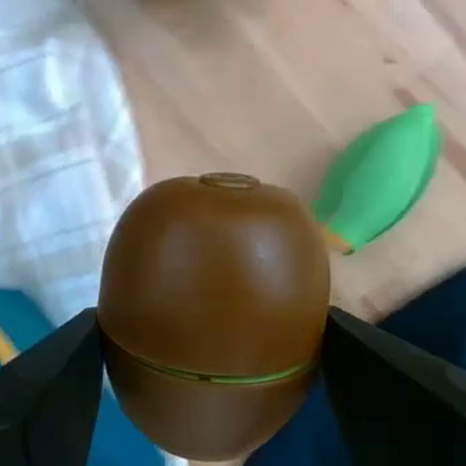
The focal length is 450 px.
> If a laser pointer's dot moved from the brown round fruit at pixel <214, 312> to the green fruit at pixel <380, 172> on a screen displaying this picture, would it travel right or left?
right
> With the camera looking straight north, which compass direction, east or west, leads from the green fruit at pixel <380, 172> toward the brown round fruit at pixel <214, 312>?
west
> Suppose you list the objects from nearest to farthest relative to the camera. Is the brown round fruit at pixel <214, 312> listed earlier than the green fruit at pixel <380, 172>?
yes
